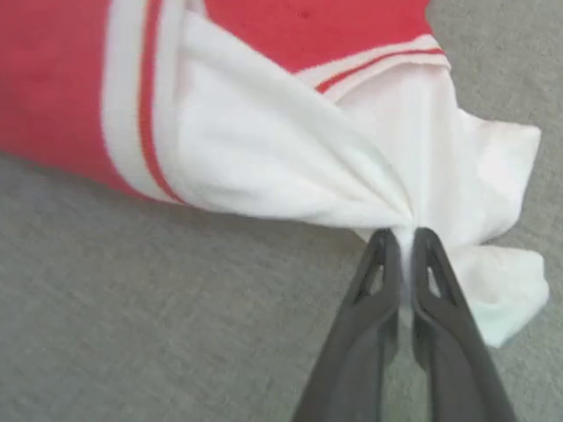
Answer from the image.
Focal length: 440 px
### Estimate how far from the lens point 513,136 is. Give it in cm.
13.3 cm or so.

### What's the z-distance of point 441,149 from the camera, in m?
0.129 m from the camera.

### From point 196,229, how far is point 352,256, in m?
Straight line: 0.047 m.

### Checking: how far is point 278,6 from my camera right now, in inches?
7.0 in, roughly.

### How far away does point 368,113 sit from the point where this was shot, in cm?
Roughly 14.0 cm.

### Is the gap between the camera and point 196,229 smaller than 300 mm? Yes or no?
Yes.

